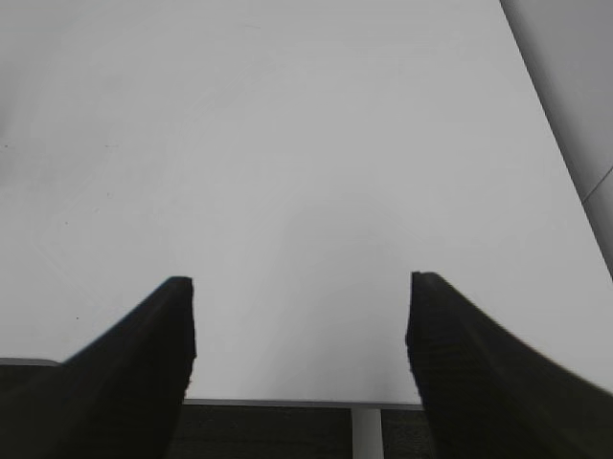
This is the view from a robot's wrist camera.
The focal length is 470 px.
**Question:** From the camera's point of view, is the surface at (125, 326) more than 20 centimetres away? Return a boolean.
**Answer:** False

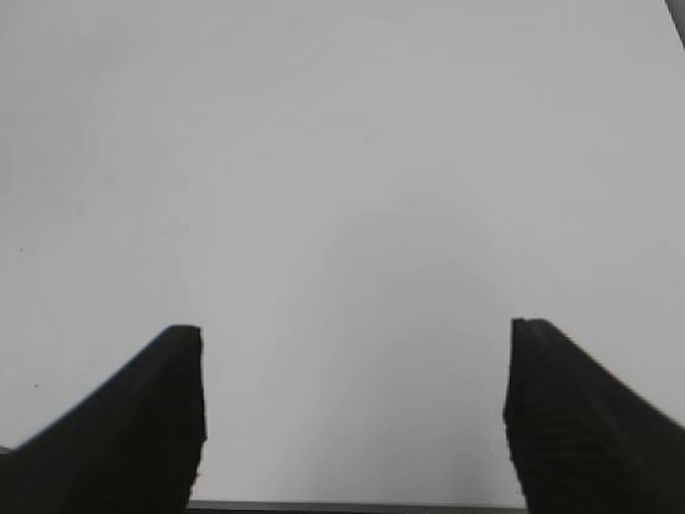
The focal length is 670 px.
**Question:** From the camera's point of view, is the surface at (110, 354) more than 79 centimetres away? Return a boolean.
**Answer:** False

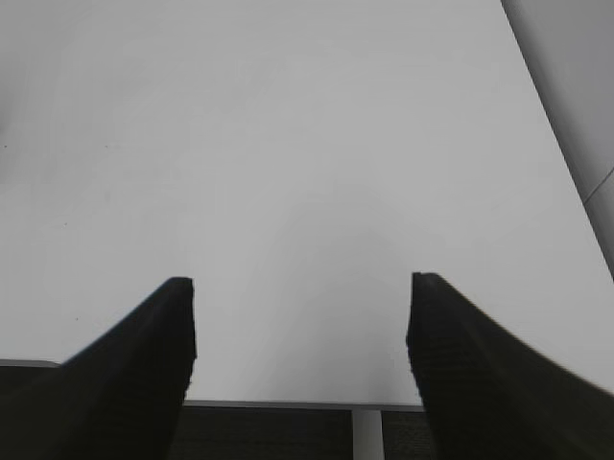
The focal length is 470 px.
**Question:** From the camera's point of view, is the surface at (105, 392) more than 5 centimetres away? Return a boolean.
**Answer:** True

